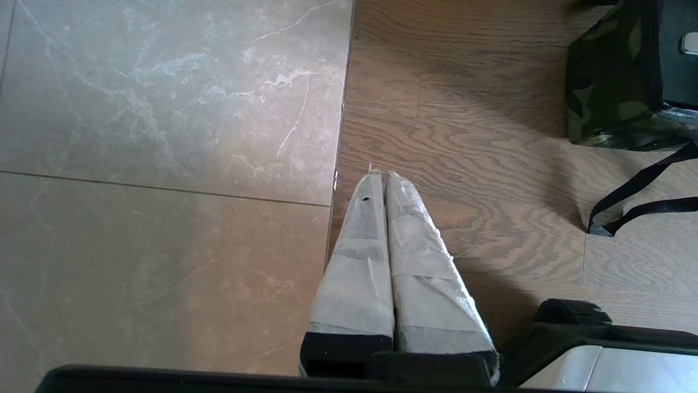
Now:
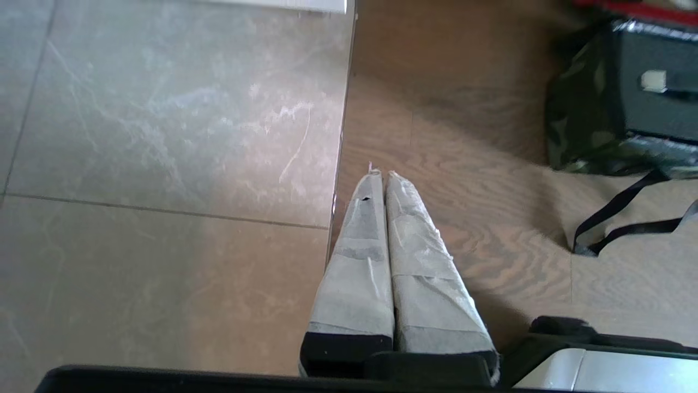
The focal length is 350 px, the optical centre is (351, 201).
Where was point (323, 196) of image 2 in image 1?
[324, 172]
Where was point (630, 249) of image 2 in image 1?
[649, 228]
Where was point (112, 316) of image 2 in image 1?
[108, 296]
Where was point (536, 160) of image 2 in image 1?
[554, 133]
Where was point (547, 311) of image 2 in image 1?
[556, 293]
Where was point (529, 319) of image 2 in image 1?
[537, 300]
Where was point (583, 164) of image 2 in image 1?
[606, 137]
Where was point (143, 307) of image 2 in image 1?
[139, 286]
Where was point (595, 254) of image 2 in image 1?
[611, 234]
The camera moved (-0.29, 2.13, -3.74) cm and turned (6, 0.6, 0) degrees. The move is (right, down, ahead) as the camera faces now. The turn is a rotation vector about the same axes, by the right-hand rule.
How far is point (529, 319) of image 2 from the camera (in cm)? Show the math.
In image 1: (537, 300)
Lens distortion: small
Without the rotation = (537, 300) rotated by (-6, -0.6, 0) degrees = (539, 340)
Disparity in y = 340 - 319 = 21 px
Pixels from centre = 340 - 201 = 139 px
Depth = (focal length * move down - pixels from centre * move ahead) / disparity = (350 * 2.13 - 139 * (-3.74)) / 21 = (745.5 - (-519.86)) / 21 = 1265.36 / 21 = 60.3 cm
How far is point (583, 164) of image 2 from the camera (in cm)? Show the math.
In image 1: (606, 137)
Lens distortion: small
Without the rotation = (606, 137) rotated by (-6, -0.6, 0) degrees = (597, 175)
Disparity in x = 597 - 583 = 14 px
Pixels from centre = 597 - 351 = 246 px
Depth = (focal length * move right - pixels from centre * move ahead) / disparity = (350 * (-0.29) - 246 * (-3.74)) / 14 = (-101.5 - (-920.04)) / 14 = 818.54 / 14 = 58.5 cm
